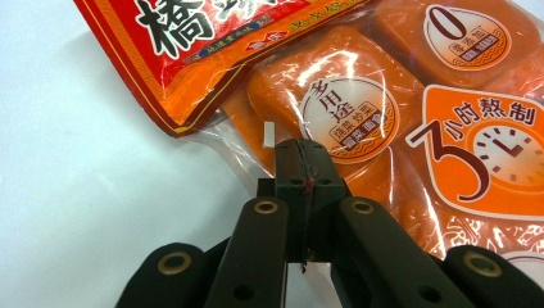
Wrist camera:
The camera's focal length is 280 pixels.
Report the depth value at the point at 508,116. No need to be exact. -> 0.10 metres
Where in the image do you see an orange packet, and how far from the camera (in m)? (Use n/a if it's out of view.) -> 448,159, 0.09 metres
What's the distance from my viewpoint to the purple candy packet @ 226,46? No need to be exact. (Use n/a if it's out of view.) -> n/a
Locate a red bag and estimate the distance from the camera (m). (Use n/a if it's out of view.) -> 212,44, 0.12 metres
What's the range from the camera to the point at 255,60? No need to be exact. -> 0.11 metres
